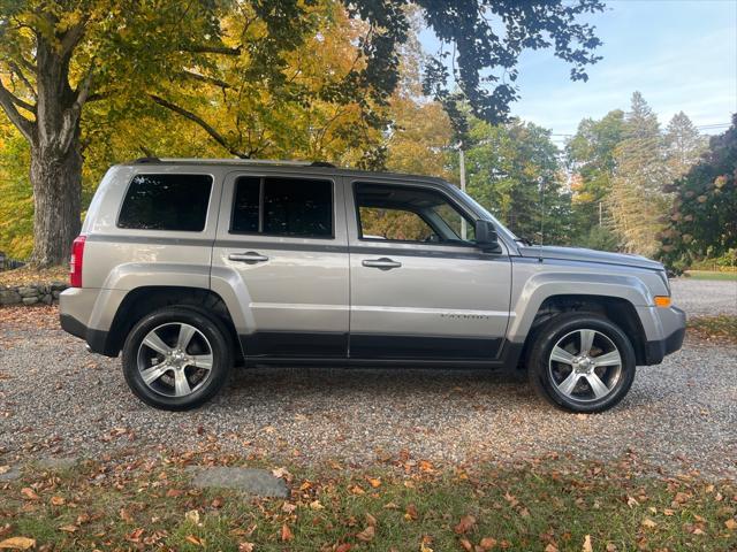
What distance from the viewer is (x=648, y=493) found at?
314 centimetres

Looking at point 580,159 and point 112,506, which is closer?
point 112,506

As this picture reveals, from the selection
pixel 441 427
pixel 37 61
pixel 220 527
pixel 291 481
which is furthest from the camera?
pixel 37 61

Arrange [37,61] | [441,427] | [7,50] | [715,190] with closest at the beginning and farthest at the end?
[441,427] → [715,190] → [7,50] → [37,61]

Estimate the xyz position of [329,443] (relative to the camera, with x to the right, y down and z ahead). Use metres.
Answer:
(-0.27, 1.19, 3.82)

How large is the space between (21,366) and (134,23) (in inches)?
252

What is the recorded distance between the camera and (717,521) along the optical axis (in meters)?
2.87

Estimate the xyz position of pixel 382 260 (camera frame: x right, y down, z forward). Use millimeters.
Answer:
(116, -125, 4340)

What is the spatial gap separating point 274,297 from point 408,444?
1536 millimetres

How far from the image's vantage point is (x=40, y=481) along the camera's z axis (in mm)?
3139

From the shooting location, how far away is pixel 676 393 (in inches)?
209

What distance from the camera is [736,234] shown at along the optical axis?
8.70 meters

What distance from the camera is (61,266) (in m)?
11.9

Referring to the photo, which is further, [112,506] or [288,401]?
[288,401]

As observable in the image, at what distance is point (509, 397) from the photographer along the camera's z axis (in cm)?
496

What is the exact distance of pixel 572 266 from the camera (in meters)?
4.50

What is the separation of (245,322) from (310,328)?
0.52m

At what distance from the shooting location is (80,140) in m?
14.2

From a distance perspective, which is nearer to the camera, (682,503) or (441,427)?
(682,503)

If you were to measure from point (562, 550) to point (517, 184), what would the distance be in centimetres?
5006

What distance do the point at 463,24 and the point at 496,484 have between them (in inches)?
265

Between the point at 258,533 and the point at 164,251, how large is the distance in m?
2.43

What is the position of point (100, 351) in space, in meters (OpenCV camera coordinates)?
(-2.15, 0.61, 4.32)
